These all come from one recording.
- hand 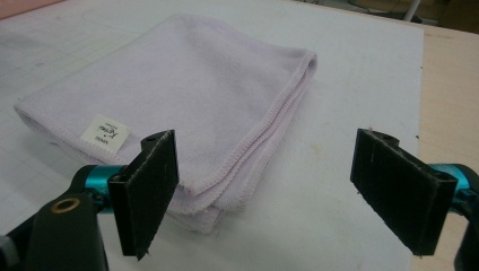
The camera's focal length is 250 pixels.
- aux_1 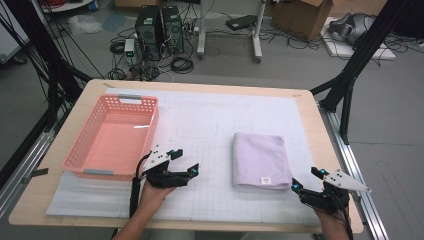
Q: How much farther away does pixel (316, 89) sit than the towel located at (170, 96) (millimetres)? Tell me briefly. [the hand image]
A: Roughly 48 mm.
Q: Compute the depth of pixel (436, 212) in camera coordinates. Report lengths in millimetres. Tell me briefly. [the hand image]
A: 64 mm or so.
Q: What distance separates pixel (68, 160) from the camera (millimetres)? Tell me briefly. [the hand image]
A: I'd say 183 mm.
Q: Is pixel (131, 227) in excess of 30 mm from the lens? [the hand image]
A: Yes.
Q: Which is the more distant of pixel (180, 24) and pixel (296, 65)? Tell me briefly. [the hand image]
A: Pixel (180, 24).
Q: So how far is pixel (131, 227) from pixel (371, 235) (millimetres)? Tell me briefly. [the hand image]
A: 139 mm or so.
